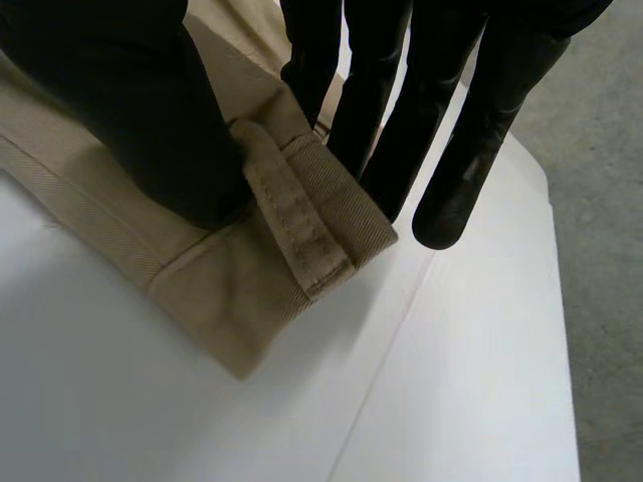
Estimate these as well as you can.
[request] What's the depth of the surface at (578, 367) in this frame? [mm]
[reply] about 774 mm
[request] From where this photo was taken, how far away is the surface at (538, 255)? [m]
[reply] about 0.348 m
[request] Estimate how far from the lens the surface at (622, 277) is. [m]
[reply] about 0.664 m
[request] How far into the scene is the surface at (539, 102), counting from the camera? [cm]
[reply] about 60.4 cm
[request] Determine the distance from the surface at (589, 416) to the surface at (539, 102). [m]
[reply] about 0.653 m
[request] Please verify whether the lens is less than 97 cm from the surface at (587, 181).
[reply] yes
